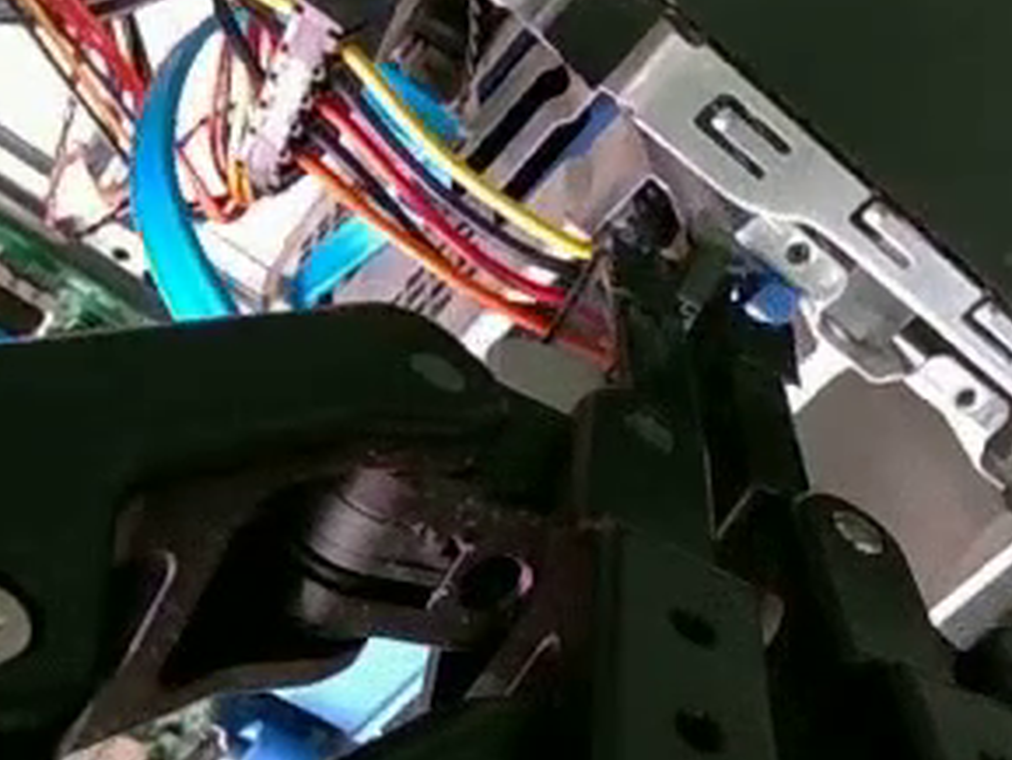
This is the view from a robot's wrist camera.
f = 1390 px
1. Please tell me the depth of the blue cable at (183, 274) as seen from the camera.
15.5 centimeters
